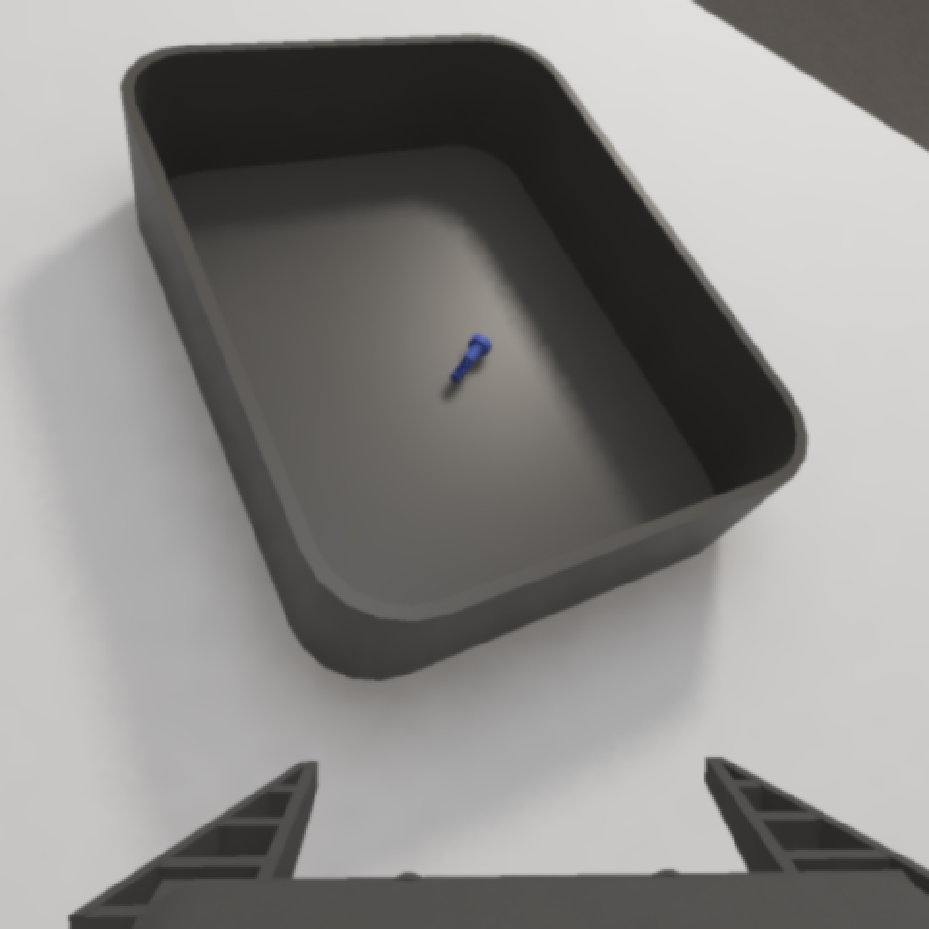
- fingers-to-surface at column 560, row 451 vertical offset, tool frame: Up by 3.0cm.
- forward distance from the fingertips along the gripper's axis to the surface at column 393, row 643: 11.0cm.
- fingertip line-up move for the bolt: Left by 0.5cm, up by 7.5cm.
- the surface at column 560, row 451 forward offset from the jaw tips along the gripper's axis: 23.2cm.
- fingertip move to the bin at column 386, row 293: Left by 4.8cm, up by 10.7cm, forward by 26.8cm.
